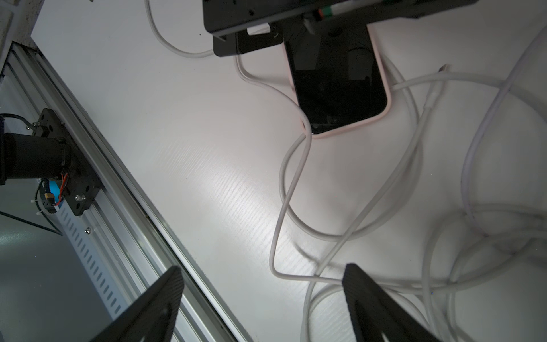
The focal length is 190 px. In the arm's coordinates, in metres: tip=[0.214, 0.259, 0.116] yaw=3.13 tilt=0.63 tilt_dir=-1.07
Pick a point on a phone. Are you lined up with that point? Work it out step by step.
Phone: at (339, 82)
Going straight down, the gripper lands at: (301, 230)
Gap right in the image ≈ 0.038 m
Gap up in the image ≈ 0.130 m
Image right, in the arm's axes = (cos(yaw), sin(yaw)) = (cos(3.13), sin(3.13)) = (-1.000, 0.012)
Image up, in the arm's axes = (-sin(yaw), cos(yaw)) = (-0.012, -1.000)
Move = gap right × image right + gap up × image up = 0.038 × (-1.000, 0.012) + 0.130 × (-0.012, -1.000) = (-0.040, -0.130) m
Target = tip + move = (0.214, 0.259) + (-0.040, -0.130) = (0.174, 0.129) m
Distance to move = √((-0.040)² + (-0.130)²) = 0.136 m
Lined up (within 0.02 m)? 0.136 ≥ 0.02, so no
